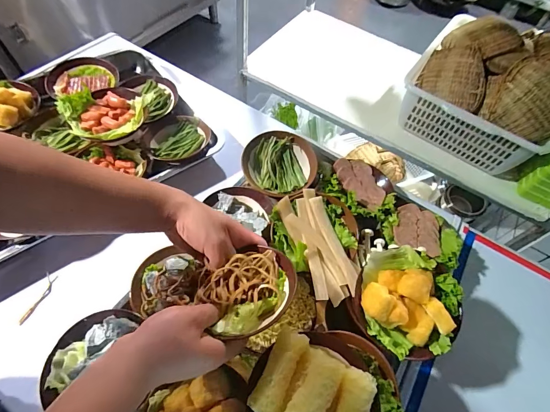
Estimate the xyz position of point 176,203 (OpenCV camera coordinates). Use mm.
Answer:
(-124, -4, 407)

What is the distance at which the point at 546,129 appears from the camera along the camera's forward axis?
0.740 meters

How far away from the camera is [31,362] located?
18.07 inches

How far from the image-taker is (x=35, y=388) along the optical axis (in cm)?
44.1

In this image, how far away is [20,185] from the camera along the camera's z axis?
31.9 centimetres

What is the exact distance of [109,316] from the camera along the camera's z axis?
0.446 m

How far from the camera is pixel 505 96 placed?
0.761 m

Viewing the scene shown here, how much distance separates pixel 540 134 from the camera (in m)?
0.749

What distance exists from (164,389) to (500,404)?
49.4 cm

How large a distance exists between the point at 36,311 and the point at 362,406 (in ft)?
1.566

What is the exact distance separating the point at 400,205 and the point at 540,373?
33.8 centimetres

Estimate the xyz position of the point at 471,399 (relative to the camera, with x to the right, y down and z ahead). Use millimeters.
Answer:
(294, 289, 486)

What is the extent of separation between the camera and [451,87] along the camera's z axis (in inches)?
33.04

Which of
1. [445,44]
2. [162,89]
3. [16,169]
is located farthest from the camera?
[445,44]

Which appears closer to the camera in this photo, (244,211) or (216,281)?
(216,281)

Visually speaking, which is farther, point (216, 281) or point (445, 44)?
point (445, 44)

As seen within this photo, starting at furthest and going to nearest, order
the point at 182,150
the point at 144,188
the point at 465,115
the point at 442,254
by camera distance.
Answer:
the point at 465,115
the point at 182,150
the point at 442,254
the point at 144,188

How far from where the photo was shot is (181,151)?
0.632 meters

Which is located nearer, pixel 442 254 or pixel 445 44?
pixel 442 254

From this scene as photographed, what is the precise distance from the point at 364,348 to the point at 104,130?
1.794 ft

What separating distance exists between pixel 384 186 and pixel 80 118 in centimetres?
58.0

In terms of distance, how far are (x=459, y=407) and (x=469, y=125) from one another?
64.4 centimetres

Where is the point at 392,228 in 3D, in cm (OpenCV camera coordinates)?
(20.6, 4.0, 57.1)
